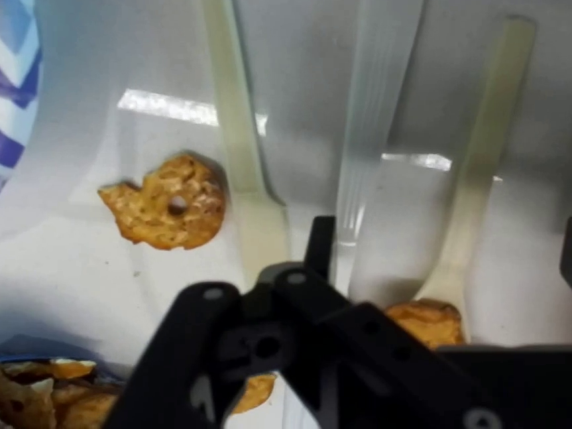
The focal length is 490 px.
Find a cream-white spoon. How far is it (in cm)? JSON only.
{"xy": [461, 223], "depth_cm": 17.3}
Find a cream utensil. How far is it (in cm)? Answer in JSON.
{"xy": [237, 117], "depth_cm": 15.4}
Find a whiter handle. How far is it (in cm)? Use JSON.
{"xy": [381, 85], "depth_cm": 15.1}
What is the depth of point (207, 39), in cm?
14.4
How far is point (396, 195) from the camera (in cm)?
16.8
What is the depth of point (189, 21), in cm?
14.2
